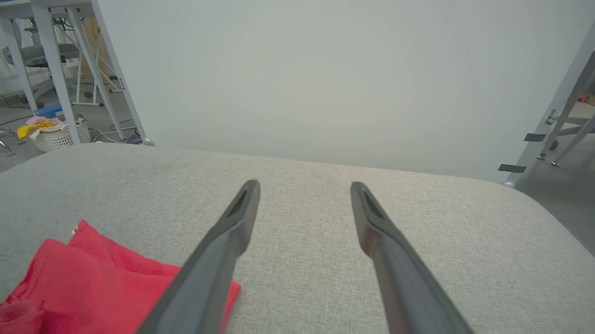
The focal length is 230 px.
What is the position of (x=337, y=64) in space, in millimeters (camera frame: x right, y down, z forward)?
(101, -252, 558)

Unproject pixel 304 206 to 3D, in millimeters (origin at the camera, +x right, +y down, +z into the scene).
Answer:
(12, 60, 338)

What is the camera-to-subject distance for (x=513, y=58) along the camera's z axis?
0.469 meters

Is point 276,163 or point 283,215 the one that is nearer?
point 283,215

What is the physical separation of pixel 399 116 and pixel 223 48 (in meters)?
0.498

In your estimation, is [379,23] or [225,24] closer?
[379,23]

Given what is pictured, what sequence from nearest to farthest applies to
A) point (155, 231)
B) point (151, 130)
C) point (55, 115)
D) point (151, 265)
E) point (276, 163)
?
point (151, 265), point (155, 231), point (276, 163), point (151, 130), point (55, 115)

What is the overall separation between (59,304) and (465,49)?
74.8cm

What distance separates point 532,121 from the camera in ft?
1.712

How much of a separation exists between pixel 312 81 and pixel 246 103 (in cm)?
20.8

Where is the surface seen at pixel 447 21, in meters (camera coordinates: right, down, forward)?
(0.319, -0.307, 0.464)

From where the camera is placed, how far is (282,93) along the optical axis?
630mm

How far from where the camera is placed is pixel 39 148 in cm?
129.4

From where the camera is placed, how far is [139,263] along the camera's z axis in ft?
0.800

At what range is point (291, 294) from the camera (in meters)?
0.229

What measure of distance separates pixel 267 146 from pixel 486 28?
0.604 metres

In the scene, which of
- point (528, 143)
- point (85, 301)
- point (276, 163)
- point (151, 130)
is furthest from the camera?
point (151, 130)

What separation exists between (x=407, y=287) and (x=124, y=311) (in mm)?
234

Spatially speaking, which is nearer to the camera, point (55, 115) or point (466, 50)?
point (466, 50)

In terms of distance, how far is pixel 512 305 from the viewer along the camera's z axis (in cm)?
21.8

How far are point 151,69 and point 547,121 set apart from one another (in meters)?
1.073

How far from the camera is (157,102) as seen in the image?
748 mm

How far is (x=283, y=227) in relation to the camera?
0.302 meters
